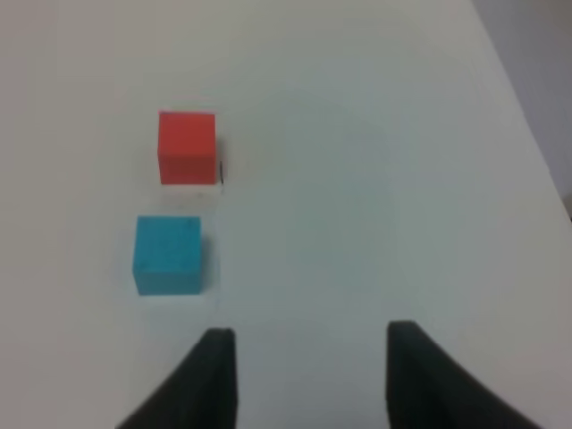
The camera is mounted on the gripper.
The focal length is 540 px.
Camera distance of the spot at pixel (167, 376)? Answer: Its depth is about 0.334 m.
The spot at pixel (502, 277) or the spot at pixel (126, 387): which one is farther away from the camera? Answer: The spot at pixel (502, 277) is the more distant one.
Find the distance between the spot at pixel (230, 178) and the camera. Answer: The camera is 0.424 m from the spot at pixel (230, 178).
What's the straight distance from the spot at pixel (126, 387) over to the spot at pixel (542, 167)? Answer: roughly 0.377 m
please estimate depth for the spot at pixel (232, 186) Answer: Depth: 0.420 m.
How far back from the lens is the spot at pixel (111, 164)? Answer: Maybe 0.416 m.
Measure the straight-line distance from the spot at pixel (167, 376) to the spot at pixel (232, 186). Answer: It's about 0.151 m.
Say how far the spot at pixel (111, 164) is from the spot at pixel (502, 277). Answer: I get 0.306 m.
